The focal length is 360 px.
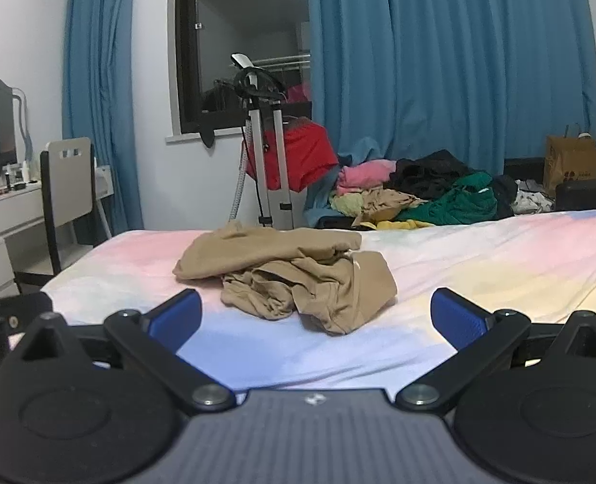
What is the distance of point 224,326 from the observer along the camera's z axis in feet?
1.512

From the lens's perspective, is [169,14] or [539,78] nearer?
[539,78]

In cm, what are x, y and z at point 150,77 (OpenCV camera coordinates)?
(-85.1, -90.7, 174.9)

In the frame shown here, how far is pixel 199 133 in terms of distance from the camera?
5.941 ft

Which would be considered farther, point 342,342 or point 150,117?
point 150,117

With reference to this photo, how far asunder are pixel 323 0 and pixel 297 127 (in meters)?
0.699

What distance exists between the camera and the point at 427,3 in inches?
53.85

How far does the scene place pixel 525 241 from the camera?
58.2 cm

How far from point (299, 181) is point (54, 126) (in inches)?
60.76

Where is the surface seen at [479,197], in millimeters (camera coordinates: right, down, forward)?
(655, -150, 1171)

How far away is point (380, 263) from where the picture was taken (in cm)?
49.2

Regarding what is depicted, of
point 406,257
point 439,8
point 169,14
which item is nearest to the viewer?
point 406,257

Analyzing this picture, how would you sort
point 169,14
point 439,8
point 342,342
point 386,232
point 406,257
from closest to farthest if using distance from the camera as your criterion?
point 342,342 → point 406,257 → point 386,232 → point 439,8 → point 169,14

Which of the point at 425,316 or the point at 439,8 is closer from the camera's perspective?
the point at 425,316

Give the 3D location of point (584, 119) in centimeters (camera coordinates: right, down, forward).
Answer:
(159.2, -64.5, 142.8)

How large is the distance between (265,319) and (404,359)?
19.1 centimetres

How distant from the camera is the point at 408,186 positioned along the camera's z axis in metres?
1.383

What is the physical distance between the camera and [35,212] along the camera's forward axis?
122.2 centimetres

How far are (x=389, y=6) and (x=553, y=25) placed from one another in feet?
3.095

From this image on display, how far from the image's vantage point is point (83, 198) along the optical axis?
1428mm

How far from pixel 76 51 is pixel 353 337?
85.85 inches

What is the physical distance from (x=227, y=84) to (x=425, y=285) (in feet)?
5.442

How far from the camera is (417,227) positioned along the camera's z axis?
1249 millimetres
